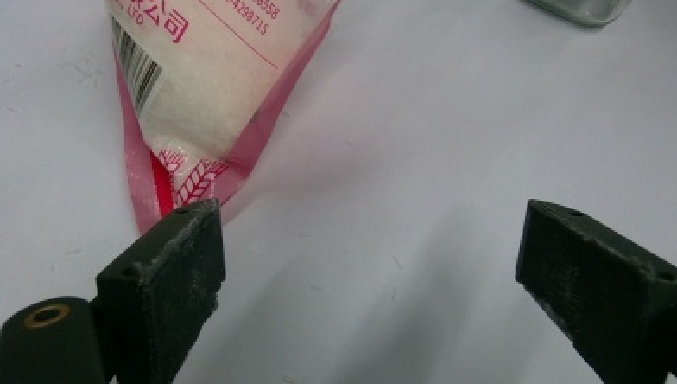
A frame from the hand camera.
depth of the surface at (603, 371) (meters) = 0.071
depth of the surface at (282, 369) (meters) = 0.110
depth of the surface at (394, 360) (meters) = 0.115
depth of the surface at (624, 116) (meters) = 0.187
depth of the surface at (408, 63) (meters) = 0.191
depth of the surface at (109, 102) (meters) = 0.156
